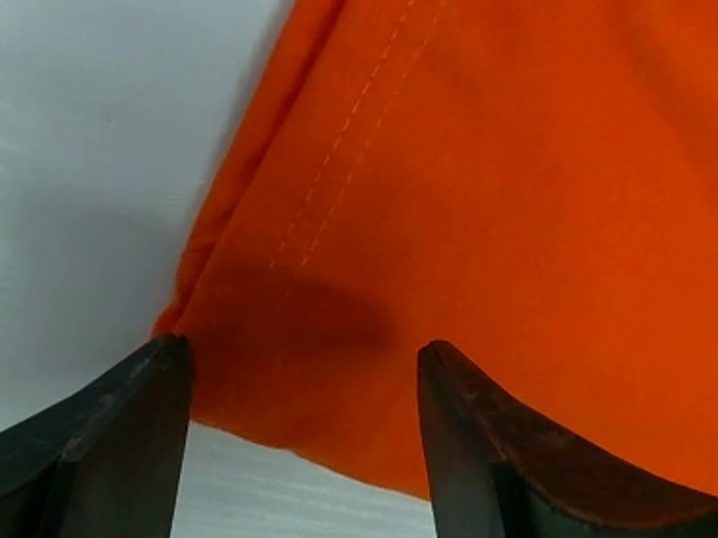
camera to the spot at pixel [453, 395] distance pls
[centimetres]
11.0cm

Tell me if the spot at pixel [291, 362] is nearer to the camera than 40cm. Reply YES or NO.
YES

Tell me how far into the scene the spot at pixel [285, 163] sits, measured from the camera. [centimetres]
14.5cm

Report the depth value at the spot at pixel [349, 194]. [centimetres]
15.1cm

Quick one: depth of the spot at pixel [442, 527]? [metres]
0.120m

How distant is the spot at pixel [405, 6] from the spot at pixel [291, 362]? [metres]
0.075m

